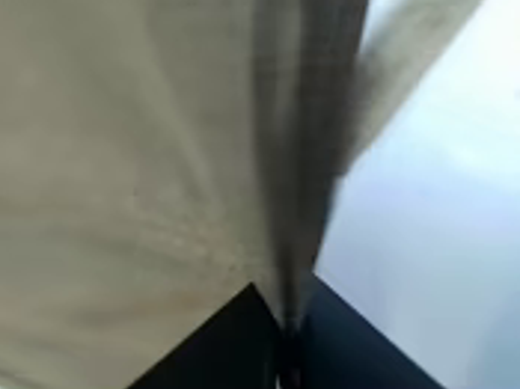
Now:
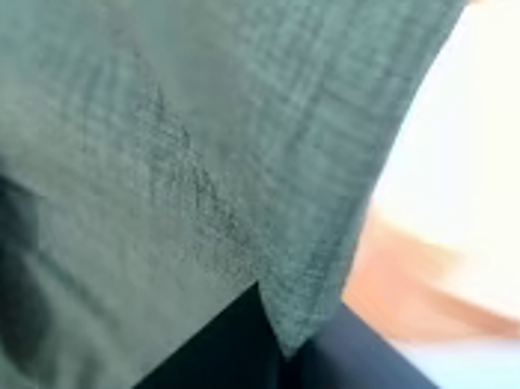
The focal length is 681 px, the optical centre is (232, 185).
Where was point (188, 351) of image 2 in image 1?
on the gripper
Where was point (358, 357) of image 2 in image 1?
on the gripper
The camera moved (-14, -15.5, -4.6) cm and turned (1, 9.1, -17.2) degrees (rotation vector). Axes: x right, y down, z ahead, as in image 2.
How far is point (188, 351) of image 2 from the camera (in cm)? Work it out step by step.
Same point in image 1: it moves with the camera, so can't triangulate
Depth ~ 11.9 cm
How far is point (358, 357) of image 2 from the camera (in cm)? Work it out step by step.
Same point in image 1: it moves with the camera, so can't triangulate
Depth ~ 11.5 cm
